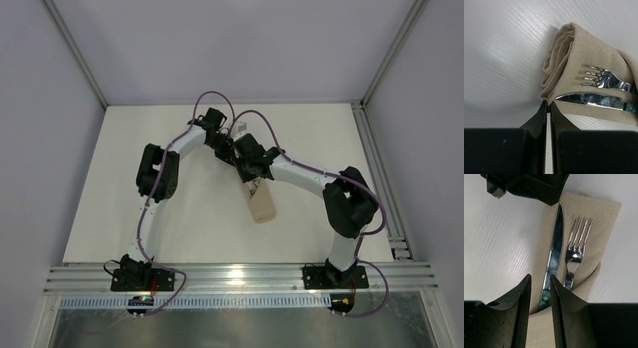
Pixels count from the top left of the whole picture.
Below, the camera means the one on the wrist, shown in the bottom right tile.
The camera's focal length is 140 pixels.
| the fork seen at (577, 246) left or right of hand | right |
| finger-to-knife seen at (556, 250) gap | 5.6 cm |
| the fork seen at (577, 246) approach-axis distance ahead of gripper | 5.3 cm |
